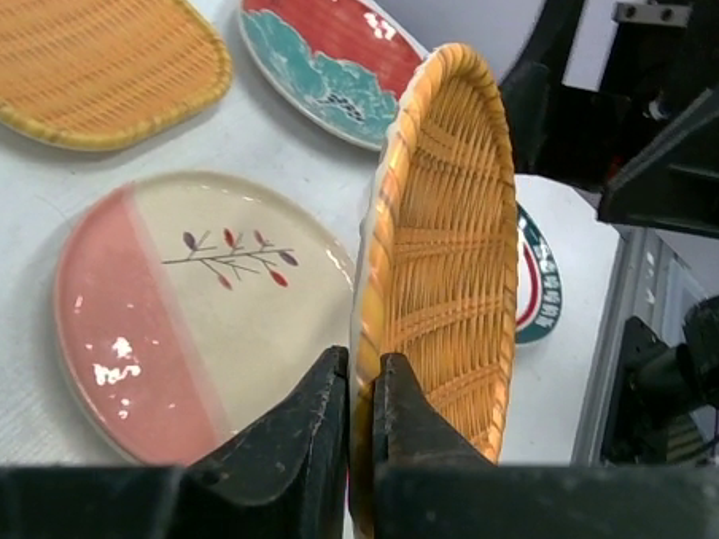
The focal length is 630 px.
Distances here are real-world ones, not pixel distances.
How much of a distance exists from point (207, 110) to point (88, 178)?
4.84 inches

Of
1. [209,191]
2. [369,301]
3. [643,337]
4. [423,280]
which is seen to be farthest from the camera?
[643,337]

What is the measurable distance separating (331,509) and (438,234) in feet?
0.44

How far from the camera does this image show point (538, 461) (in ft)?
1.58

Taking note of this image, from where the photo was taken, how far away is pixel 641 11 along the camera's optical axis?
299mm

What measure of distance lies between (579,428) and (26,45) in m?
0.51

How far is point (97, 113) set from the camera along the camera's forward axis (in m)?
0.41

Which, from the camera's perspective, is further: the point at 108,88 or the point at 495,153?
the point at 108,88

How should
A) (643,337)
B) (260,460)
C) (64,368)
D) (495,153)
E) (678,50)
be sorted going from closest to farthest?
1. (260,460)
2. (495,153)
3. (678,50)
4. (64,368)
5. (643,337)

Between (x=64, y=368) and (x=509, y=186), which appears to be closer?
(x=509, y=186)

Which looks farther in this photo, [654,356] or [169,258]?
[654,356]

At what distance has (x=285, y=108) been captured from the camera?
0.54 meters

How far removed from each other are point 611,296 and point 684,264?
0.711 ft

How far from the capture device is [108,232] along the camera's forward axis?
14.19 inches

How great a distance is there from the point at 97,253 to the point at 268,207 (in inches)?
4.94

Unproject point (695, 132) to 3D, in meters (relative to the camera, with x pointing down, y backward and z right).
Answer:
(-0.051, -0.230, 0.126)

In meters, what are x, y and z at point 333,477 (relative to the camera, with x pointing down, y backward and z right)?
(0.032, -0.094, -0.004)

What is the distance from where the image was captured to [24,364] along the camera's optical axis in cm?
32.1

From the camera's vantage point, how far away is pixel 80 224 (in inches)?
13.62

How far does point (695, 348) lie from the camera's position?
0.53 meters

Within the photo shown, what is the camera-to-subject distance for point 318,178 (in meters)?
0.52

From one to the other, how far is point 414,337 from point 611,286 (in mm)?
565

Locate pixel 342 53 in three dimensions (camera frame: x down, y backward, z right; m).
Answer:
(-0.211, -0.619, -0.016)
